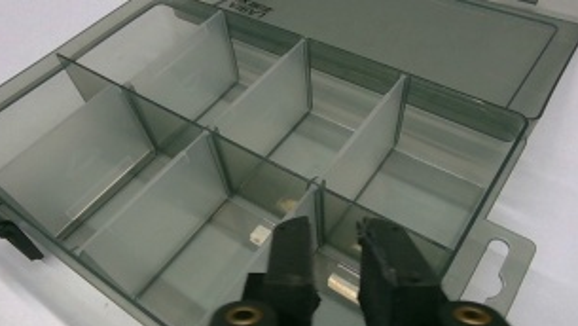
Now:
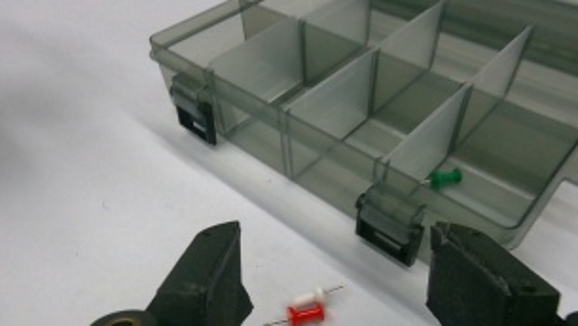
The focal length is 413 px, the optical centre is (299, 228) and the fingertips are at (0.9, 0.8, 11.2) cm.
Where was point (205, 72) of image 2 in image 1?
out of view
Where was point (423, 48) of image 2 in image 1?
[285, 109]
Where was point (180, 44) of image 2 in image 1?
out of view
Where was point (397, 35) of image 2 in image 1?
[245, 96]
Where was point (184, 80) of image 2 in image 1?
out of view
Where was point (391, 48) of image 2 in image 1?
[233, 122]
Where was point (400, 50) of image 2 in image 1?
[246, 123]
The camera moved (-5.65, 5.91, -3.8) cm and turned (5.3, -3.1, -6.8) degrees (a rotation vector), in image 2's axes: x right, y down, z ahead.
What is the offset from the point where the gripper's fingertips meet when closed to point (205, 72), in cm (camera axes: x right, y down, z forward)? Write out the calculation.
In image 1: out of view, so can't triangulate
Depth ≈ 18.8 cm
Right of the camera = (x − centre x) × depth / focal length = (205 − 299) × 18.8 / 413 = -4.3 cm
Down from the camera = (y − centre y) × depth / focal length = (72 − 228) × 18.8 / 413 = -7.1 cm
From the fingertips = (right, down, depth) − fingertips = (-4.3, -7.1, 18.8) − (0.9, 0.8, 11.2) = (-5.2, -7.9, 7.6) cm
Between the fingers? no
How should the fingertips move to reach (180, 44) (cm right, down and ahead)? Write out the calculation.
In image 1: out of view, so can't triangulate
Depth ≈ 21.9 cm
Right of the camera = (x − centre x) × depth / focal length = (180 − 299) × 21.9 / 413 = -6.3 cm
Down from the camera = (y − centre y) × depth / focal length = (44 − 228) × 21.9 / 413 = -9.8 cm
From the fingertips = (right, down, depth) − fingertips = (-6.3, -9.8, 21.9) − (0.9, 0.8, 11.2) = (-7.2, -10.6, 10.7) cm
Between the fingers? no
